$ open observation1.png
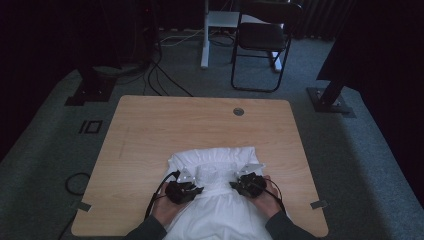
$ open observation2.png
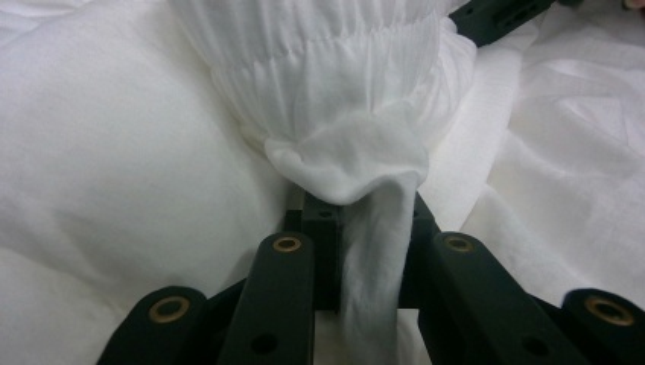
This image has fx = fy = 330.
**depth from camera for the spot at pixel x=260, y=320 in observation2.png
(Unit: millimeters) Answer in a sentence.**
Its depth is about 55 mm.

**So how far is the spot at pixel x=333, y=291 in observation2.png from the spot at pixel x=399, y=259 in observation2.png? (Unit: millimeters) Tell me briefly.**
Best guess: 18 mm.

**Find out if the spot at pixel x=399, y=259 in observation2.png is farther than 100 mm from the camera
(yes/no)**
no

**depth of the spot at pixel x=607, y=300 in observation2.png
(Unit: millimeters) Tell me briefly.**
About 59 mm.

